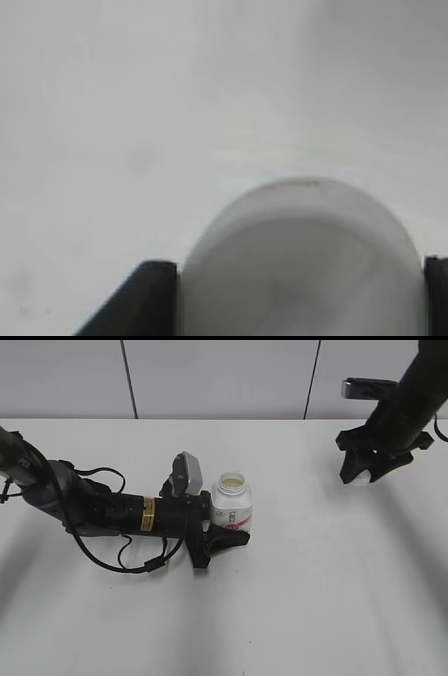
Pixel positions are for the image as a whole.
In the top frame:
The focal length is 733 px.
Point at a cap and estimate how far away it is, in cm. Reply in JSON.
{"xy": [304, 311], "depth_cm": 10.4}
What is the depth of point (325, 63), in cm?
19.1
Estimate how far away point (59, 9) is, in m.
0.201
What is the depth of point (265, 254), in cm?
10.4
